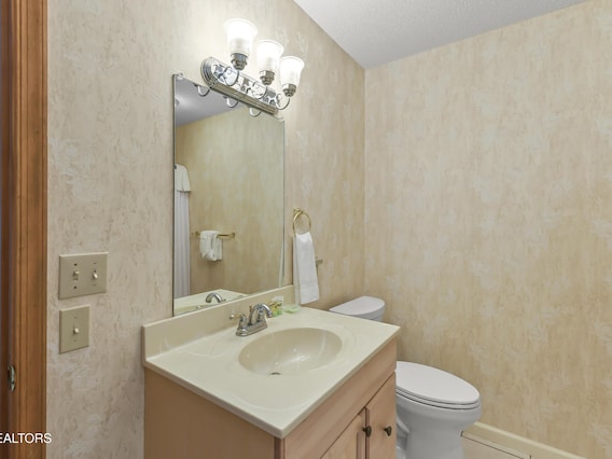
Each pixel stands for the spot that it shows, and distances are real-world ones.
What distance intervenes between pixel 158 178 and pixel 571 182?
6.53ft

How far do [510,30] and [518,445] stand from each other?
2.37m

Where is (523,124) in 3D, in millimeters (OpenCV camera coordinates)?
(1224, -594, 1722)

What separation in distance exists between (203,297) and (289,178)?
0.73m

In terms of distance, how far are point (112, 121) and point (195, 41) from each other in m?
0.45

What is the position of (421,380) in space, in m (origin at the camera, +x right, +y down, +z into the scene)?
(0.60, 0.78, 1.56)

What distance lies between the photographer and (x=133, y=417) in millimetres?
904

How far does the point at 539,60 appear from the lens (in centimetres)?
169

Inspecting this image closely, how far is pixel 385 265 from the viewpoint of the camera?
215cm

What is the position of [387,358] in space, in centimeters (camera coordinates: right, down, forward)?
(31, 50, 117)

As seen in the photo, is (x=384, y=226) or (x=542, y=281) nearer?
(x=542, y=281)

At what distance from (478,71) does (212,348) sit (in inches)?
82.1

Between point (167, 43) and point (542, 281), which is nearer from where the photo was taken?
point (167, 43)

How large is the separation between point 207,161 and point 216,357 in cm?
70

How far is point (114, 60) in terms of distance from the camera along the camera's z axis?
851 millimetres

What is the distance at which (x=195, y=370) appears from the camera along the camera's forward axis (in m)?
0.84

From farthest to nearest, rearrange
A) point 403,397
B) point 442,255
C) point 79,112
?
1. point 442,255
2. point 403,397
3. point 79,112

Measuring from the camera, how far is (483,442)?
180 centimetres

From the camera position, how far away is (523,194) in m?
1.72

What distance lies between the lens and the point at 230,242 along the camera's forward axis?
1256 mm

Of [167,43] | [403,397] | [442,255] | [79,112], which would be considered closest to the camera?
[79,112]

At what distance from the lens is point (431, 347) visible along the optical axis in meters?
1.98

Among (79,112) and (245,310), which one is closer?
(79,112)
